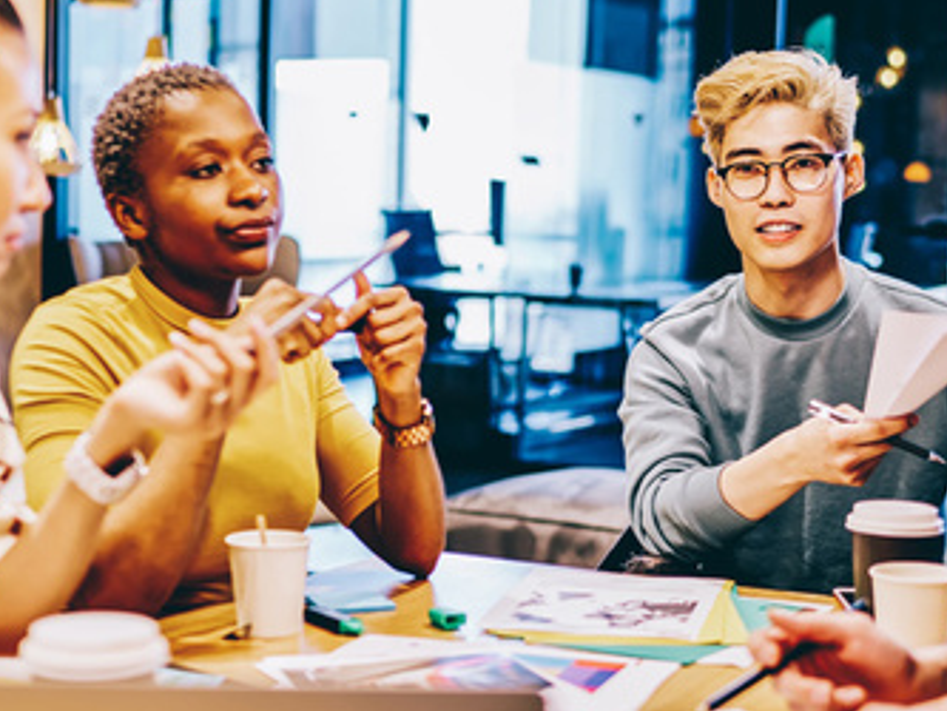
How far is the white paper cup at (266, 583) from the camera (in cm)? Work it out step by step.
Edges: (266, 528), (267, 639)
Actual span across the view ≈ 12.8 cm
Span in the image = √((267 - 266)² + (639 - 528)²) = 111 px
Focal length ≈ 1580 px
Depth = focal length × actual span / span in the image = 1580 × 12.8 / 111 = 182.2 cm
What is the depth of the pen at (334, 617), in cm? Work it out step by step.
Edges: (304, 609), (363, 633)
Actual span across the view ≈ 7.6 cm
Span in the image = √((363 - 304)² + (633 - 609)²) = 64 px
Depth = focal length × actual span / span in the image = 1580 × 7.6 / 64 = 187.6 cm
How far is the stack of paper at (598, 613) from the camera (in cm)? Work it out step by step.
Edges: (484, 613), (746, 633)
Actual span across the view ≈ 32.0 cm
Span in the image = √((746 - 484)² + (633 - 613)²) = 263 px
Depth = focal length × actual span / span in the image = 1580 × 32.0 / 263 = 192.2 cm
